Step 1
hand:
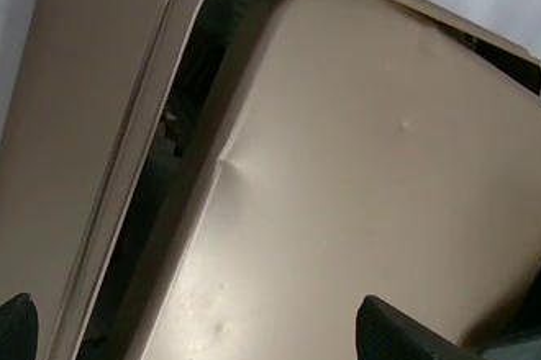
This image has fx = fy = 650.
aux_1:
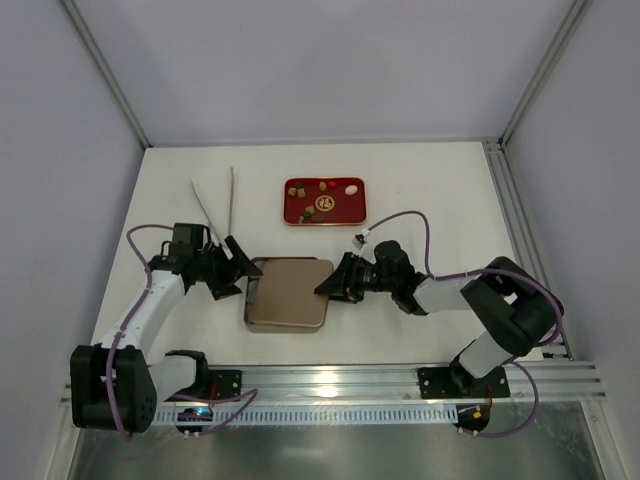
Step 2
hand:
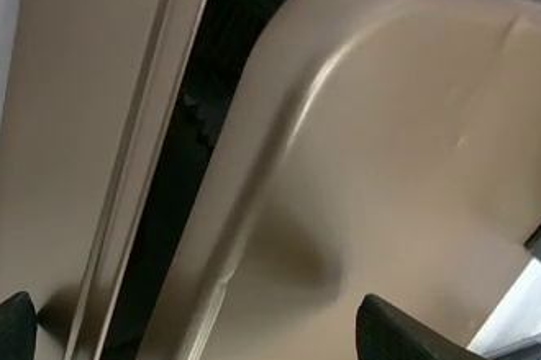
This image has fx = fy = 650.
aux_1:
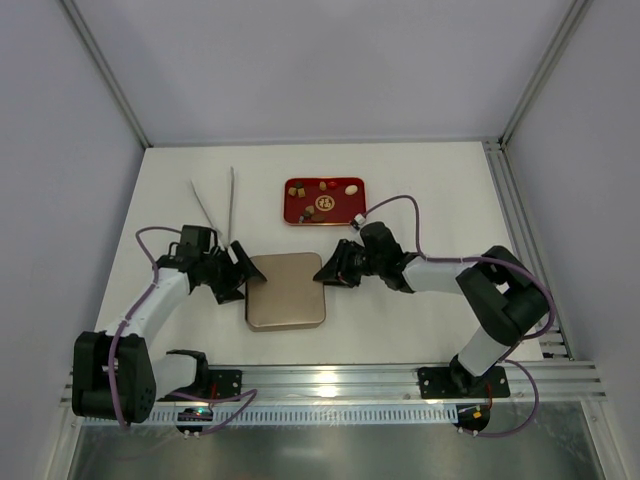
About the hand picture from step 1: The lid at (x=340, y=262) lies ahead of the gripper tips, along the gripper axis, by 34 mm.
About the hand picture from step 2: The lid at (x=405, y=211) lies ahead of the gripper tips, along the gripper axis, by 15 mm.
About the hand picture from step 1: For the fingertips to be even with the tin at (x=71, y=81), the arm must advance 50 mm.
